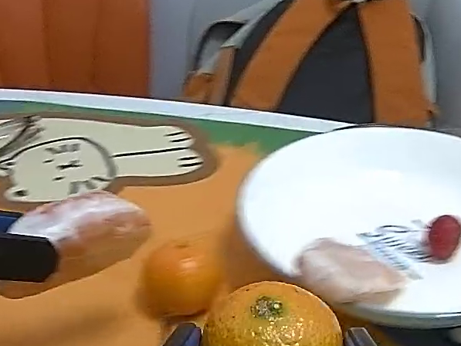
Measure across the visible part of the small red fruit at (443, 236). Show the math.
True size ≈ 2.9 cm
Endpoints: (437, 262), (449, 214)
Size in pixels = √((449 − 437)² + (262 − 214)²) = 49 px
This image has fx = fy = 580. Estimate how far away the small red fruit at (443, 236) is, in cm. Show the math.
Distance from the camera = focal length × true size / size in pixels = 580 × 2.9 / 49 = 34.3 cm
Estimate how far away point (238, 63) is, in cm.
78.3
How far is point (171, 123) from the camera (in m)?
0.54
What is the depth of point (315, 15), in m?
0.80
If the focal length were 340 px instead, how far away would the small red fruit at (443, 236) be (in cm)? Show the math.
Distance from the camera = focal length × true size / size in pixels = 340 × 2.9 / 49 = 20.1 cm
